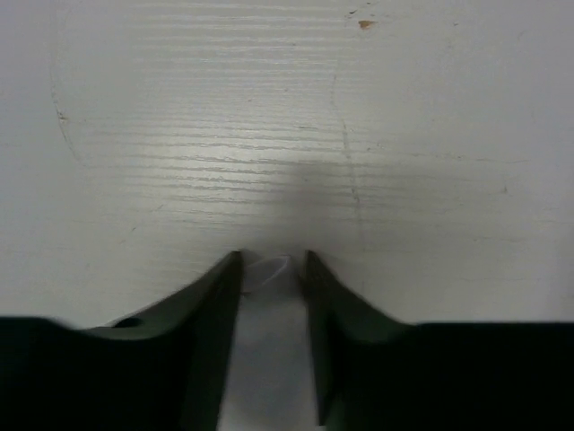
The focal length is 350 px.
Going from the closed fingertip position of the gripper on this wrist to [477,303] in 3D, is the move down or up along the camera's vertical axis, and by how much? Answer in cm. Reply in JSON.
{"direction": "down", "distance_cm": 1.9}

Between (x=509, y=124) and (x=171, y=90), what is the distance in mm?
140

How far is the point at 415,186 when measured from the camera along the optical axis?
0.146 metres

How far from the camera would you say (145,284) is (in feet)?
0.501

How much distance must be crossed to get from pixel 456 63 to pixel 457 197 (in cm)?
5.4

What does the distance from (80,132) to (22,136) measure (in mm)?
25

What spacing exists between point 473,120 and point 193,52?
118 millimetres

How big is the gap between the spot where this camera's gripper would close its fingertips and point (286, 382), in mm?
56

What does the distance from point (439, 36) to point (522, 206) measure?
0.255 ft

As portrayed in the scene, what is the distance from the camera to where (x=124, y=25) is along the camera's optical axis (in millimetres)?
143

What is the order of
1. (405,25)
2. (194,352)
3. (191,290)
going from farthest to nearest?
(405,25) → (191,290) → (194,352)

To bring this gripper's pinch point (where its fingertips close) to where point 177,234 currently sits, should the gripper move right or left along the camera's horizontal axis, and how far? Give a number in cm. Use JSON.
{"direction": "left", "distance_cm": 4.1}

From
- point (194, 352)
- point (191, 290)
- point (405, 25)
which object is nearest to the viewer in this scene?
point (194, 352)

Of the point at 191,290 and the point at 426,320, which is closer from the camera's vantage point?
the point at 191,290

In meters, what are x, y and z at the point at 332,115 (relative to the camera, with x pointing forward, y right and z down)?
(0.144, 0.018, -0.043)

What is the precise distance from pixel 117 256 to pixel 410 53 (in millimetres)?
150

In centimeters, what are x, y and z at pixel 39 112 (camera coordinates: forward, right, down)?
(14.7, -10.5, -4.6)

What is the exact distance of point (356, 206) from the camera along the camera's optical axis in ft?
0.484

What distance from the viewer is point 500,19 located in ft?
0.457

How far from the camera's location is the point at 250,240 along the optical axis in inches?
5.90

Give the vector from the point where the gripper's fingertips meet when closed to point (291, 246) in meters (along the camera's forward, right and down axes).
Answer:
(0.000, 0.008, -0.006)

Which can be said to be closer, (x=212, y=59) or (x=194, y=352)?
(x=194, y=352)

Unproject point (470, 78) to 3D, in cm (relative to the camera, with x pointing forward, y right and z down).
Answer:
(14.2, 7.5, -5.8)

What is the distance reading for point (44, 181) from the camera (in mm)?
150

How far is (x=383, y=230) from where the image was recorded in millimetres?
148

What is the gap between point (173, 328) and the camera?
6.9 cm
